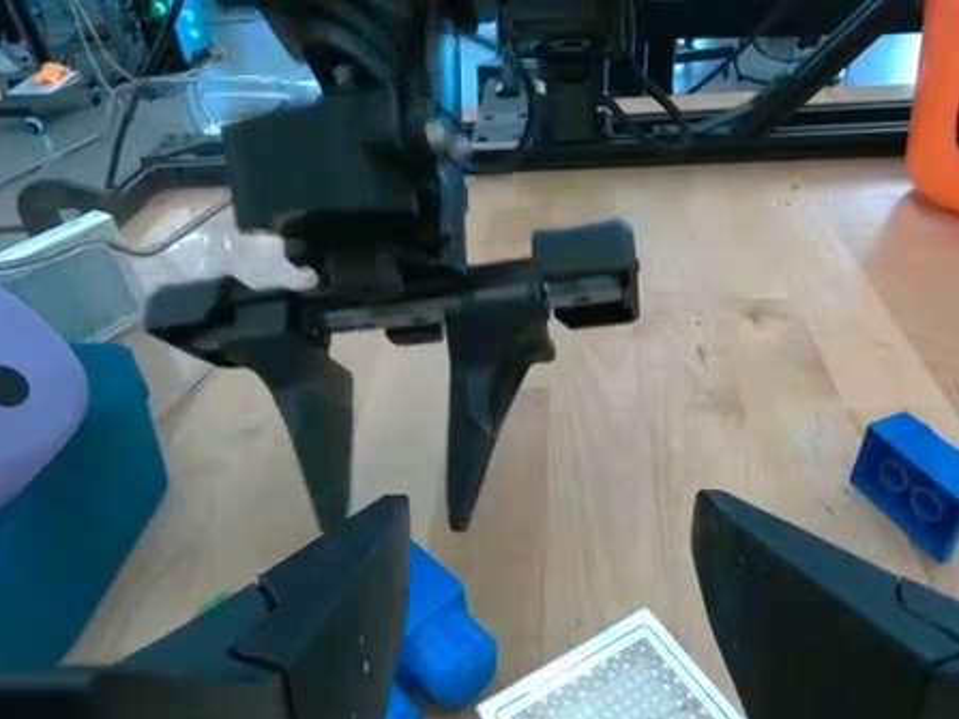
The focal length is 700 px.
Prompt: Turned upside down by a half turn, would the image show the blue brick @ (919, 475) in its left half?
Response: yes

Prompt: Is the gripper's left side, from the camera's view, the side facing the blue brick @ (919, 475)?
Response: no

